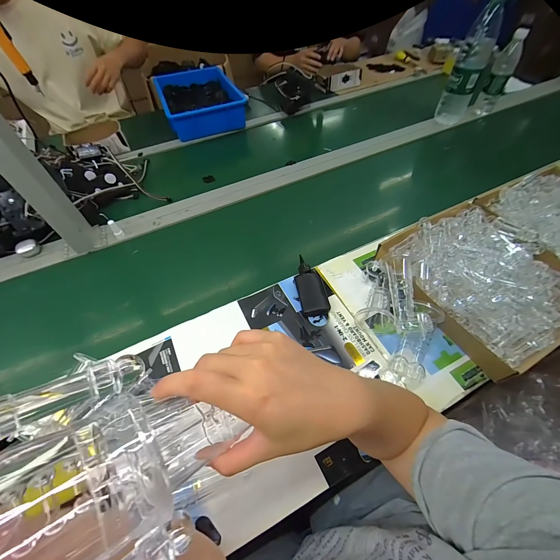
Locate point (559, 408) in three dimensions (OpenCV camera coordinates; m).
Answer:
(0.641, 0.294, 0.616)

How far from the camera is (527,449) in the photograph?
0.600 m

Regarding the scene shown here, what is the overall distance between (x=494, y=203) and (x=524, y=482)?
2.086 ft

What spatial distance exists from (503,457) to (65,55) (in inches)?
63.01

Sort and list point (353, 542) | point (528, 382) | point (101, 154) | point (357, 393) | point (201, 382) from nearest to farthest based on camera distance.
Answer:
point (201, 382), point (357, 393), point (353, 542), point (528, 382), point (101, 154)

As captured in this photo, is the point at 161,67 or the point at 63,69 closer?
the point at 63,69

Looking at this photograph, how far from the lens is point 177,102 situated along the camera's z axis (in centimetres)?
111.1

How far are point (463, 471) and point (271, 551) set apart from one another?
441 millimetres

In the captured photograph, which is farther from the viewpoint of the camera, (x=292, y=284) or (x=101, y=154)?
(x=101, y=154)

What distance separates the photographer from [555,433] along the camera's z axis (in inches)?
24.10

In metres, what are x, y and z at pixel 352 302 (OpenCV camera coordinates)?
(0.143, 0.045, 0.532)

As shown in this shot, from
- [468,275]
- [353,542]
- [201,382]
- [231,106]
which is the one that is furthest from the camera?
[231,106]

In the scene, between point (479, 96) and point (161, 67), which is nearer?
point (479, 96)

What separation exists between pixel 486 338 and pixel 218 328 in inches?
18.15

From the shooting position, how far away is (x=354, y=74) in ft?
3.809

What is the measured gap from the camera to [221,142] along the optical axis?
1.075 metres

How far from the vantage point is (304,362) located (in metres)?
0.214

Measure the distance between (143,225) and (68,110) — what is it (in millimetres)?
847

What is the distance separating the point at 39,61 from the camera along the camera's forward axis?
3.173ft

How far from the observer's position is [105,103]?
115.6 centimetres

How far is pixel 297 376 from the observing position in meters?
0.199

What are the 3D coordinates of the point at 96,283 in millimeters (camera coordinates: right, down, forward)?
(-450, 9, 657)

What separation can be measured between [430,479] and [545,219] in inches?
25.05
